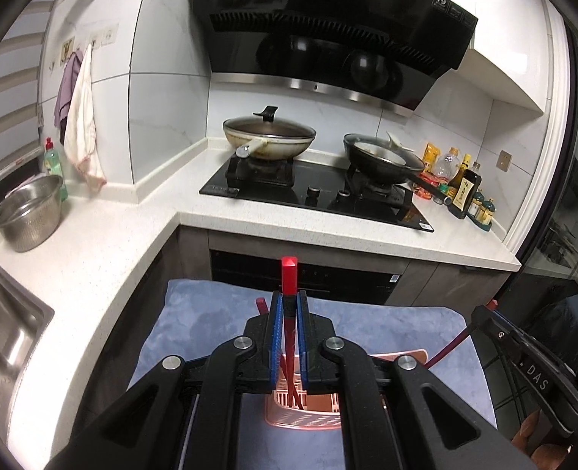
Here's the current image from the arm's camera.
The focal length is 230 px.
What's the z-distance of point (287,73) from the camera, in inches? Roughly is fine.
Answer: 30 in
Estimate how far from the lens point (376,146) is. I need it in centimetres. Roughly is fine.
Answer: 82 cm
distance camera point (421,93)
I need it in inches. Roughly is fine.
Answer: 28 in
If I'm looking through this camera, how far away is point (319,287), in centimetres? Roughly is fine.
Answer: 71 cm
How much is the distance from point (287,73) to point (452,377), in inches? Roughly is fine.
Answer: 43 in
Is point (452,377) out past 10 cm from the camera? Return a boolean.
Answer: true
